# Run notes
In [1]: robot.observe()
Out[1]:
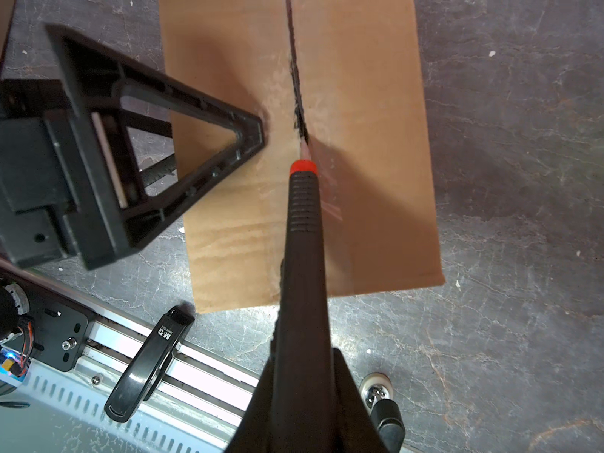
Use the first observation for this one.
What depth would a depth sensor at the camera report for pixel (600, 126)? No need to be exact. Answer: 28 centimetres.
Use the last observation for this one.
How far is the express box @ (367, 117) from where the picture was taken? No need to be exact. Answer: 13 centimetres.
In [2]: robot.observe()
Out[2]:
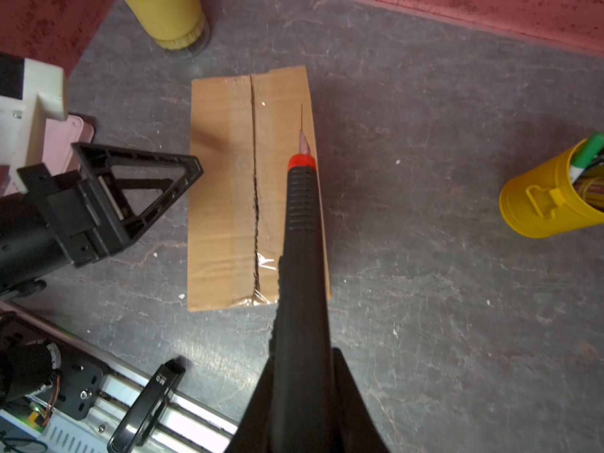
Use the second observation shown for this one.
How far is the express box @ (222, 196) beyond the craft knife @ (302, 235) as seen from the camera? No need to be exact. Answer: 17 centimetres.
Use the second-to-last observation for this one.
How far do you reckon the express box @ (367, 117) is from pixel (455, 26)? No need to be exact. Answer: 26 centimetres.
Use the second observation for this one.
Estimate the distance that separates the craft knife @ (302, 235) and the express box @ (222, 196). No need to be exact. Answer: 19 centimetres.
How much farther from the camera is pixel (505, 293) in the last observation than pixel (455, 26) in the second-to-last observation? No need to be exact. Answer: 8 centimetres.
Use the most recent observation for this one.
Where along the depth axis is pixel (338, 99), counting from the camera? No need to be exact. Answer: 45 centimetres.
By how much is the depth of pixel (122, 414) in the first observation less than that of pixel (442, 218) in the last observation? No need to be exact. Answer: 14 centimetres.
